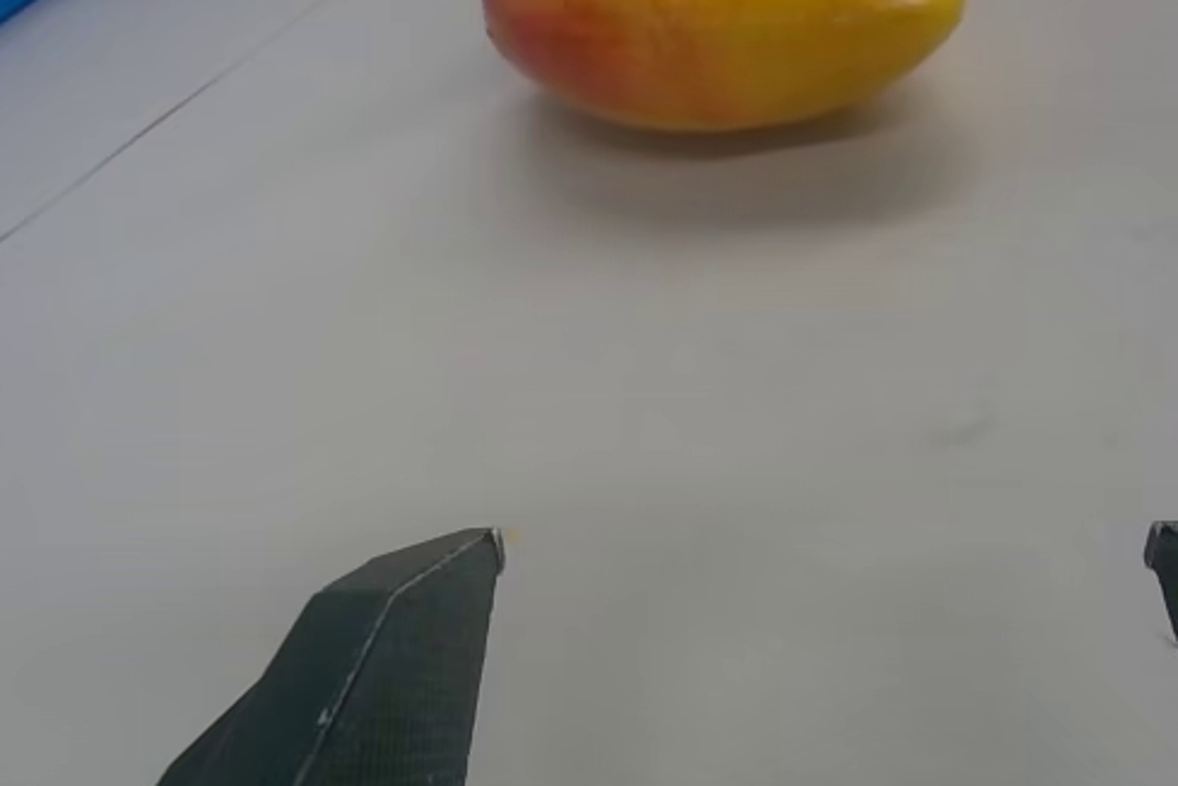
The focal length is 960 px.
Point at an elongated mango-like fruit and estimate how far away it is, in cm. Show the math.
Pixel: (656, 15)
Edges: (487, 18), (959, 18)
Size in pixels = 959 − 487 = 472 px
Real size ≈ 10.1 cm
Distance = focal length × real size ÷ size in pixels = 960 × 10.1 ÷ 472 = 20.5 cm
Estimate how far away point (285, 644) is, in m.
0.069
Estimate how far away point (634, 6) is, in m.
0.188
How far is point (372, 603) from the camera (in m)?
0.073
